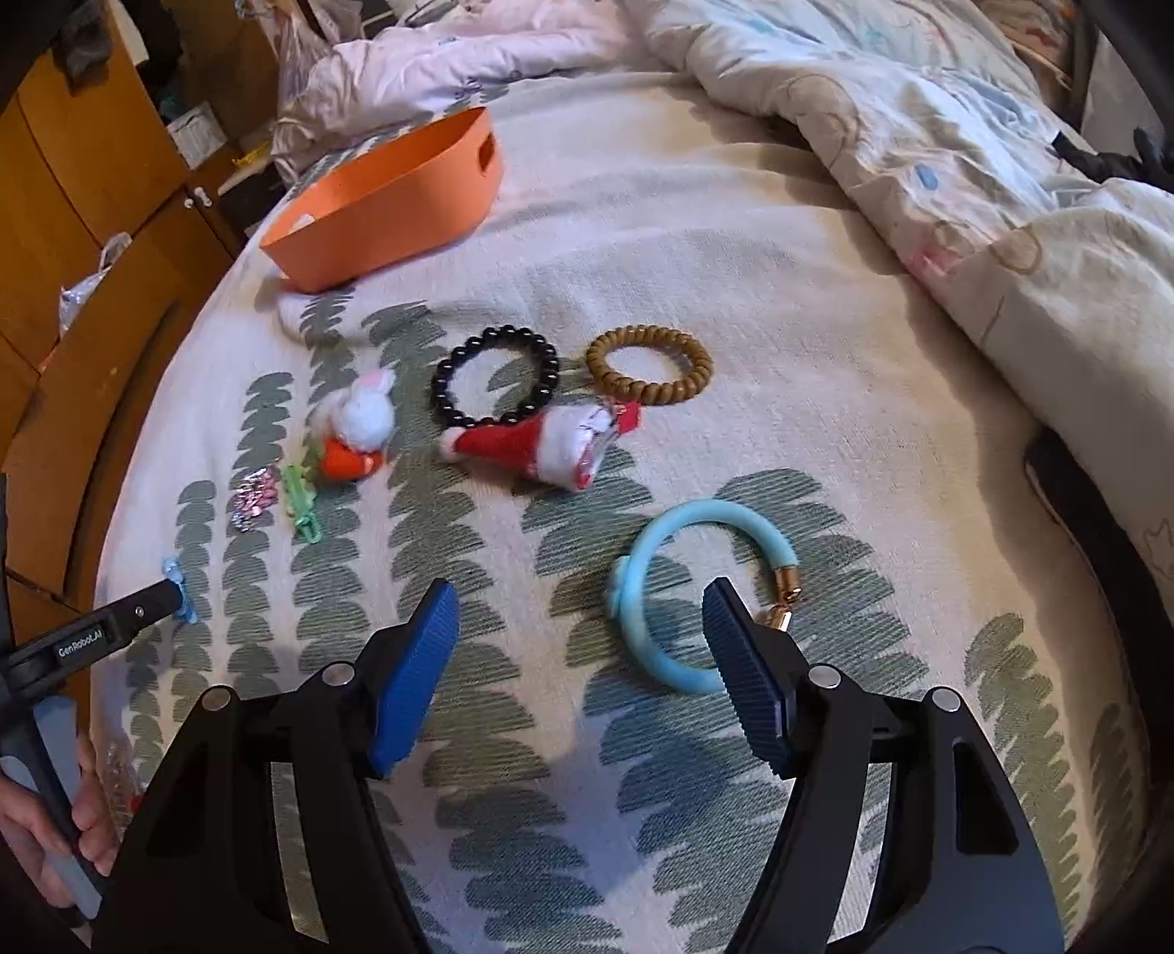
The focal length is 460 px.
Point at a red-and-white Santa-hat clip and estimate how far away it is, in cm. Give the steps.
Position in the image: (560, 445)
Edge pixels: (537, 413), (543, 482)
Span in the image = sqrt((543 - 537)^2 + (482 - 413)^2) = 69 px
Physical span: about 2.4 cm
Distance from the camera = focal length * physical span / span in the image = 460 * 2.4 / 69 = 16.0 cm
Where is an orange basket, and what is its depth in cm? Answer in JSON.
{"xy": [422, 190], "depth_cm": 23.8}
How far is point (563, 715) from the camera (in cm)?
12.4
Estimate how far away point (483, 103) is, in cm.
48.3
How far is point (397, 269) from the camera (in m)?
0.291
